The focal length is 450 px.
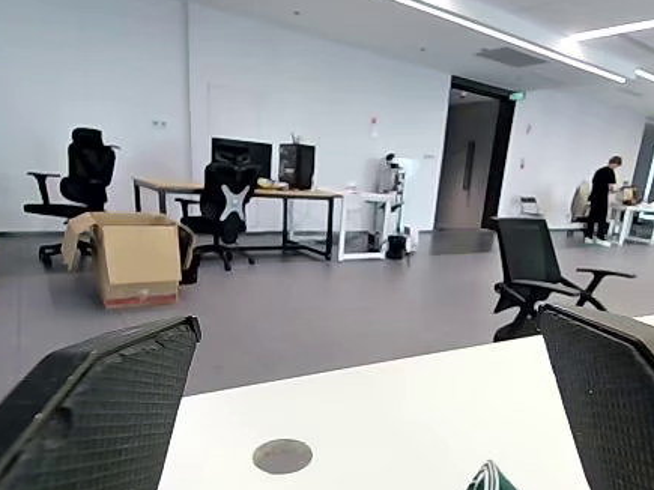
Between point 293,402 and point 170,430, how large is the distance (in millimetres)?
456

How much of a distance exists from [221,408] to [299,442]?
0.346 ft

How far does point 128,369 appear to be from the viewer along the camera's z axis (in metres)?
0.072

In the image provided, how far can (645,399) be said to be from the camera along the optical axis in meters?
0.062

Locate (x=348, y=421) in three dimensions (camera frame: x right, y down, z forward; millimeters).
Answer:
(23, 196, 484)

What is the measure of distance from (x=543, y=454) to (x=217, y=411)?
0.350 meters

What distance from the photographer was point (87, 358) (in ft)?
0.216

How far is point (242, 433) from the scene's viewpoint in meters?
0.443

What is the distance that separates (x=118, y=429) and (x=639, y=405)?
78 mm

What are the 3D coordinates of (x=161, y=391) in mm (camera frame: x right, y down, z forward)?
(-31, 27, 82)

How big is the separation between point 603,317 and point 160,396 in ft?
0.269

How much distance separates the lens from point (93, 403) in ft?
0.207

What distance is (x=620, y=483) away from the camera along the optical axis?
0.217ft

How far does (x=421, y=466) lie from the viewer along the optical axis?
0.410 meters

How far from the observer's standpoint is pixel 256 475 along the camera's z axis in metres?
0.378

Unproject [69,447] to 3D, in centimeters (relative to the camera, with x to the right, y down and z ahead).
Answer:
(-3.4, 2.7, 5.8)

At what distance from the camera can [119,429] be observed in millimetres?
68
